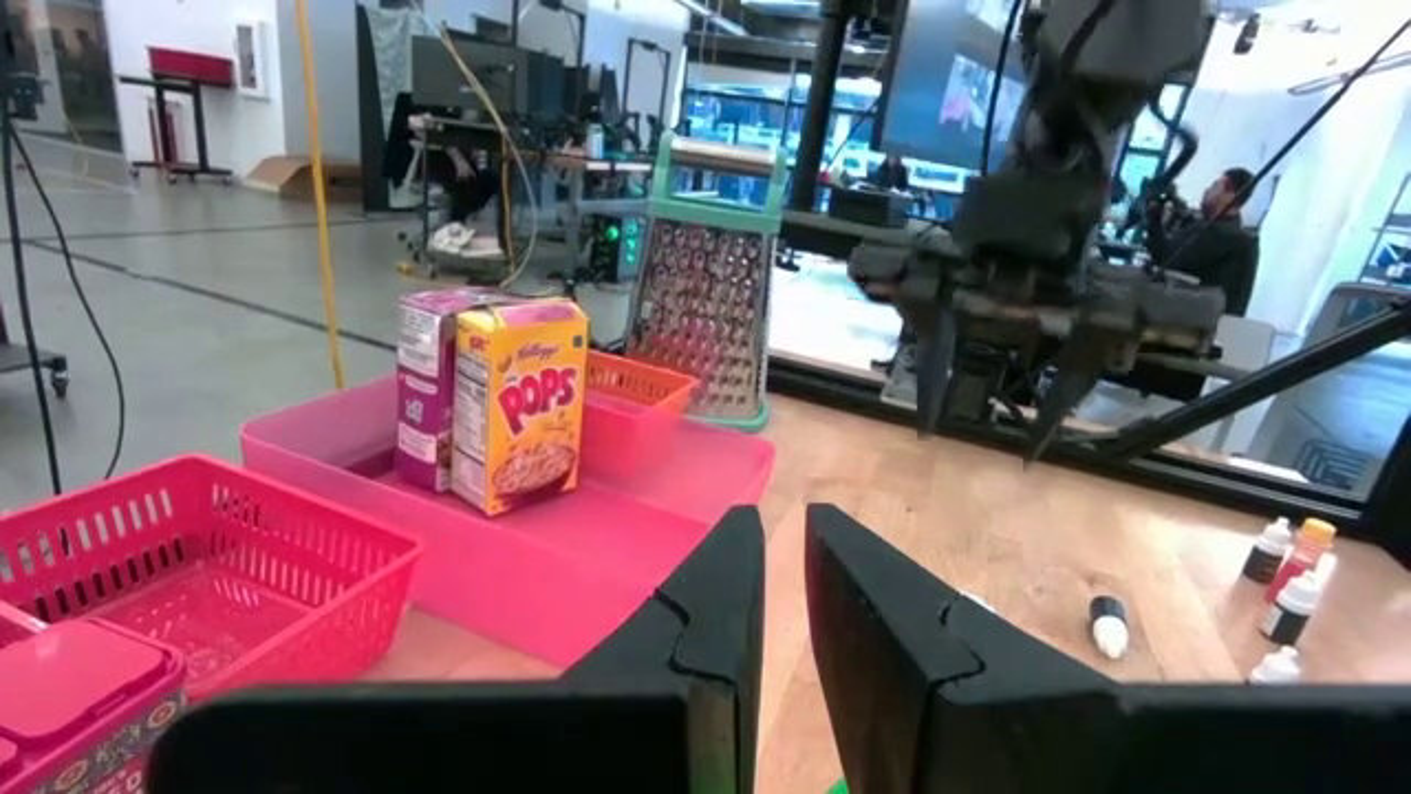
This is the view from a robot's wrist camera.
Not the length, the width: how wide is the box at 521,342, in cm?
8.1 cm or so.
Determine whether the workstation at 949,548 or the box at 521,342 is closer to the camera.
The box sits closer.
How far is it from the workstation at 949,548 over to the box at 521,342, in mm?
Estimated: 315 mm.
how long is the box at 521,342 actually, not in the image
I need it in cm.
It comes to about 12.8 cm.
